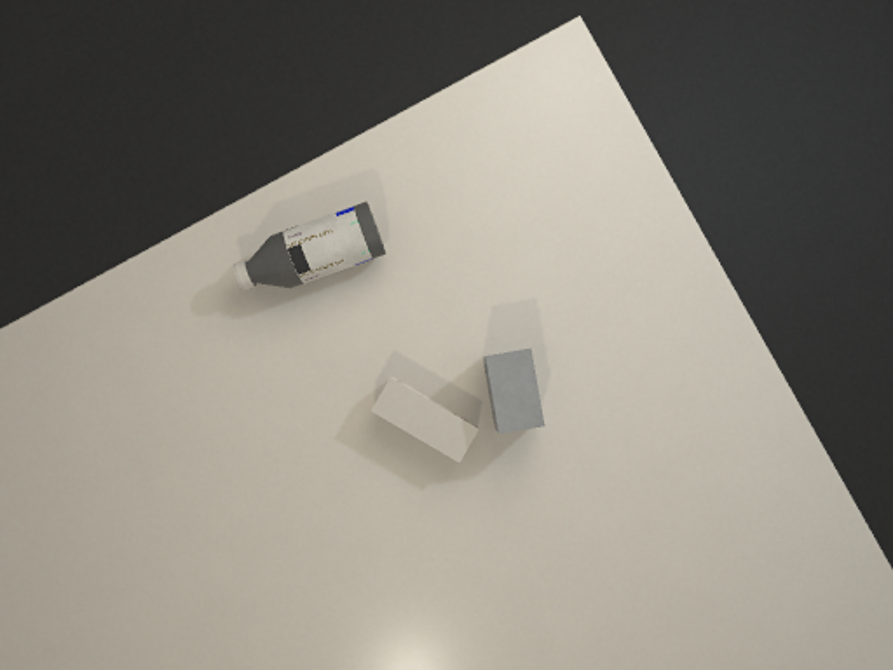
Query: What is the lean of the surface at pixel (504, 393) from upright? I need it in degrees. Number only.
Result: 90
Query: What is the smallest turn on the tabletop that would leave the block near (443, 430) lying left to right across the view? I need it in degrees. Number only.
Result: 30
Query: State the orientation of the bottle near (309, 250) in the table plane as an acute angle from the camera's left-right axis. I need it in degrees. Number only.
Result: 20
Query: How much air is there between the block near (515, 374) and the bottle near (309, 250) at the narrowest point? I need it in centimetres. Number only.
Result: 15.2
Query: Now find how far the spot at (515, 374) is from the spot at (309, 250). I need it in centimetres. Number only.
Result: 24.7
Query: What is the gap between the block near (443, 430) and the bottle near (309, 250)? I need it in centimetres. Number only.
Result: 12.6
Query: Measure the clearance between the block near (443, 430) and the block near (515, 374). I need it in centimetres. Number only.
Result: 1.8
